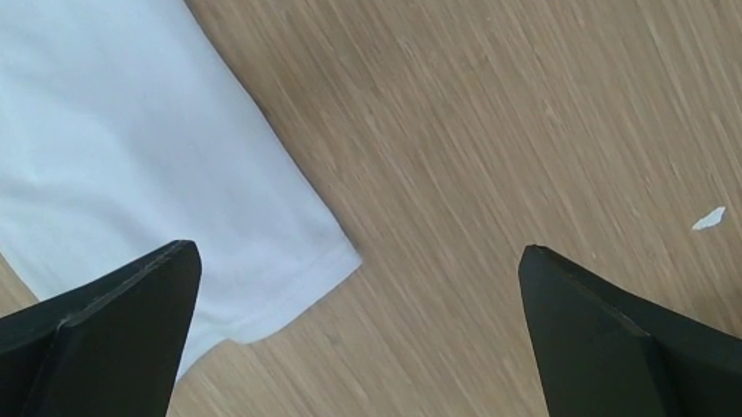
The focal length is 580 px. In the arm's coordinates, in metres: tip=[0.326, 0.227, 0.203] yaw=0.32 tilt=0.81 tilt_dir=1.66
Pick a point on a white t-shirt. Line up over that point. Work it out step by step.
White t-shirt: pixel (62, 84)
Going straight down, the gripper lands at: (286, 189)
Error right in the picture ≈ -0.110 m
Error up in the picture ≈ 0.055 m
Picture right, in the arm's axes = (cos(yaw), sin(yaw)) = (cos(0.32), sin(0.32)) = (0.949, 0.315)
Picture up, in the arm's axes = (-sin(yaw), cos(yaw)) = (-0.315, 0.949)
Move = error right * picture right + error up * picture up = -0.110 * (0.949, 0.315) + 0.055 * (-0.315, 0.949) = (-0.122, 0.018) m
Target = tip + move = (0.326, 0.227) + (-0.122, 0.018) = (0.204, 0.245) m
Length of the move = sqrt((-0.122)^2 + 0.018^2) = 0.123 m
Lined up to begin with (within 0.02 m)? 0.123 >= 0.02, so no
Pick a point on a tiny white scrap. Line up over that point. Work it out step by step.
Tiny white scrap: pixel (711, 220)
Going straight down, the gripper lands at: (286, 189)
Error right in the picture ≈ 0.300 m
Error up in the picture ≈ -0.029 m
Picture right, in the arm's axes = (cos(yaw), sin(yaw)) = (cos(0.32), sin(0.32)) = (0.949, 0.315)
Picture up, in the arm's axes = (-sin(yaw), cos(yaw)) = (-0.315, 0.949)
Move = error right * picture right + error up * picture up = 0.300 * (0.949, 0.315) + (-0.029) * (-0.315, 0.949) = (0.294, 0.067) m
Target = tip + move = (0.326, 0.227) + (0.294, 0.067) = (0.620, 0.294) m
Length of the move = sqrt(0.294^2 + 0.067^2) = 0.302 m
Lined up to begin with (within 0.02 m)? 0.302 >= 0.02, so no
